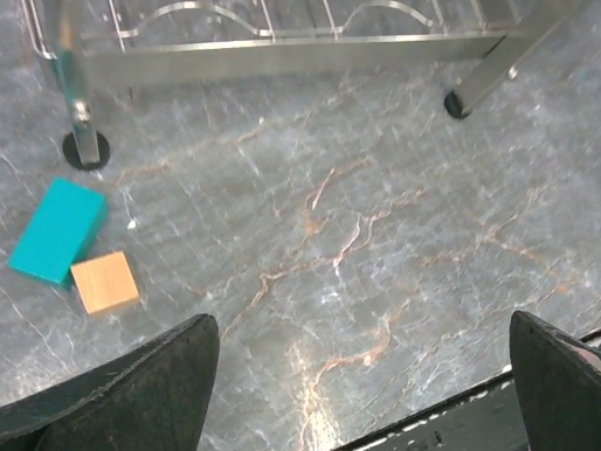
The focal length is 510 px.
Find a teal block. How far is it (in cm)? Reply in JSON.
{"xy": [69, 216], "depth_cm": 25.0}
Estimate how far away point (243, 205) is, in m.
0.312
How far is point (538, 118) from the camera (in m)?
0.430
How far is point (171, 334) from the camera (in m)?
0.124
